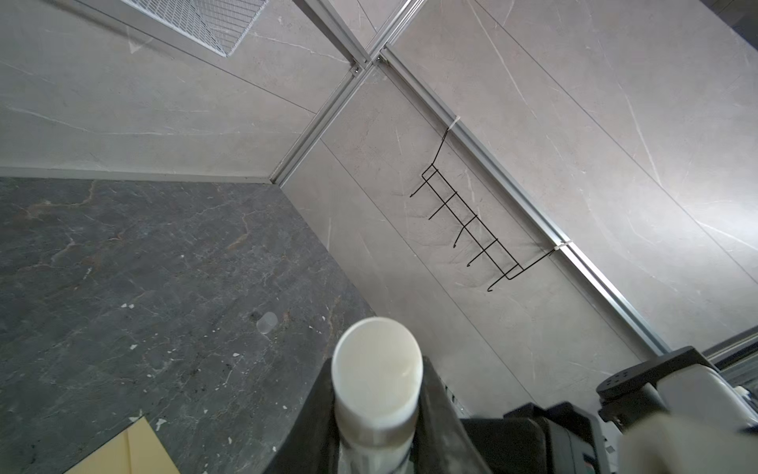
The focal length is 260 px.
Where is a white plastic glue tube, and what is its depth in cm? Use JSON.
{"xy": [377, 367], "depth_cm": 6.5}
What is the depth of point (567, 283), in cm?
63.6
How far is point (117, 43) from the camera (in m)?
0.343
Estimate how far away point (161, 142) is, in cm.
48.4
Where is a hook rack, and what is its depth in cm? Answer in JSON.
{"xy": [517, 267], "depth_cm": 66.9}
